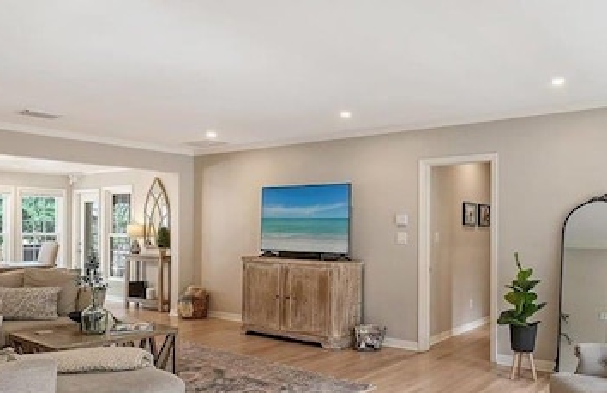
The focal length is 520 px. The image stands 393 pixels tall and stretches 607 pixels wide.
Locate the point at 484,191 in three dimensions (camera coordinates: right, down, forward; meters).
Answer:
(2.53, -0.07, 6.93)

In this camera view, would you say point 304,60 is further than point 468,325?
No

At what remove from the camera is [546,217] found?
460cm

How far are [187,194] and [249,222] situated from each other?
1.25 metres

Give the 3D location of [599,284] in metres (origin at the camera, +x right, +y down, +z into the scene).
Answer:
(2.61, 0.77, 4.18)

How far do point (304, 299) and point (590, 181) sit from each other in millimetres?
3326

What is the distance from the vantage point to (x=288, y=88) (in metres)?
4.38

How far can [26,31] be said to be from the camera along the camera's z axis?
3.41 m

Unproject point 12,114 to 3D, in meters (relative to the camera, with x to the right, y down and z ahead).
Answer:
(-2.86, -0.81, 5.80)

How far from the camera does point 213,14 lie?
298 cm

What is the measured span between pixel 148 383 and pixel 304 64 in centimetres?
229

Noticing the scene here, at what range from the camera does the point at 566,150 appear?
4513mm

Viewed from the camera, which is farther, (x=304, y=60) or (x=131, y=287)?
(x=131, y=287)

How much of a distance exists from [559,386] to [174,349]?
3288mm

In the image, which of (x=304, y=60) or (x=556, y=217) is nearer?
(x=304, y=60)

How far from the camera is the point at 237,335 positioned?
6.51m

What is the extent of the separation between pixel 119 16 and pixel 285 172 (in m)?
3.98

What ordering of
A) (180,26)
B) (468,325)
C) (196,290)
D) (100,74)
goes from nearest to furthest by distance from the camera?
(180,26) < (100,74) < (468,325) < (196,290)

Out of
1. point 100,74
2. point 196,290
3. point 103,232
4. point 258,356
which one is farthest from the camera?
point 103,232

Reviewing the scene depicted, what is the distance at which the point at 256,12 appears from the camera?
2911 mm

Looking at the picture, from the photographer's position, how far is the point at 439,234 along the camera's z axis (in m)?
5.92

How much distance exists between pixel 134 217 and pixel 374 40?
706cm

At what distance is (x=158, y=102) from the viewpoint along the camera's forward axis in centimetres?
508
